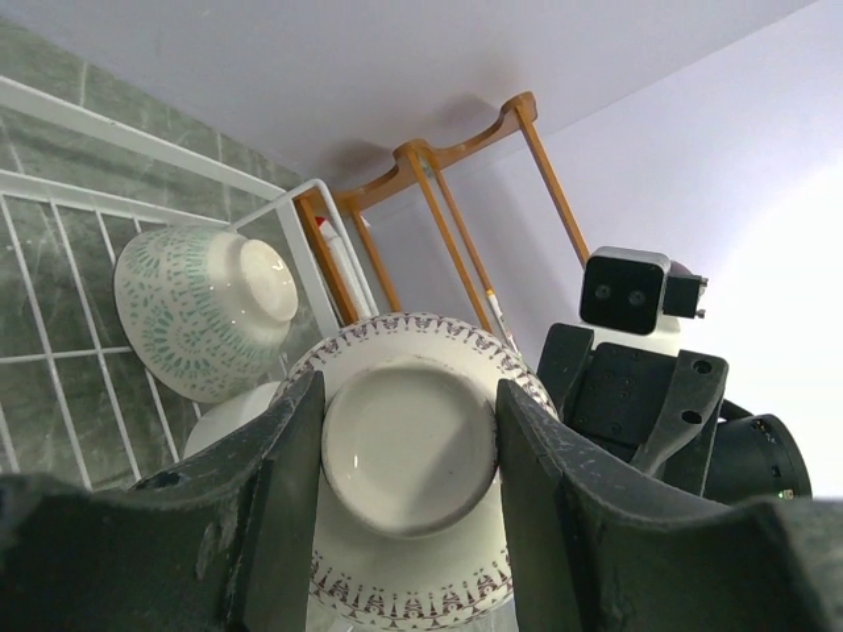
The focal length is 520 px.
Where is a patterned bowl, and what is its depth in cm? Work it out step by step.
Position in the image: (206, 299)
Endpoints: (114, 278), (282, 341)
Size in the image = sqrt((282 - 114)**2 + (341 - 278)**2) = 179 px
Actual size ~ 9.6 cm
Depth = focal length * actual size / size in the image = 520 * 9.6 / 179 = 27.9 cm
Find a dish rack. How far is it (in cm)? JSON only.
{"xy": [30, 102], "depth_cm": 20.4}
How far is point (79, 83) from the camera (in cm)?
38.3
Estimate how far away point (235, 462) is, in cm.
8.2
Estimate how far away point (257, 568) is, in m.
0.08
